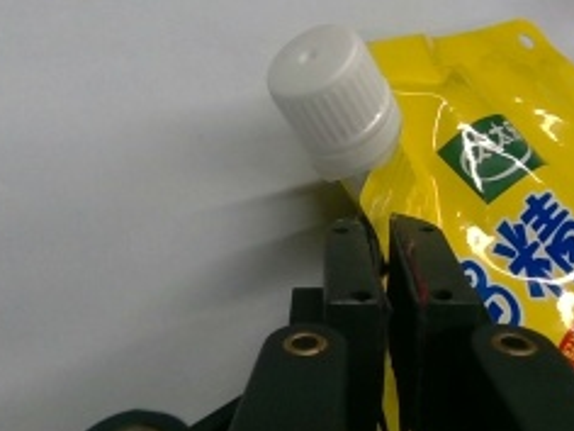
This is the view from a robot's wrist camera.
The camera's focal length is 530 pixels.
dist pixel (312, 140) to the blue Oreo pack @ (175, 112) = no blue Oreo pack in this image
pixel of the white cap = (334, 101)
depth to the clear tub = not in frame
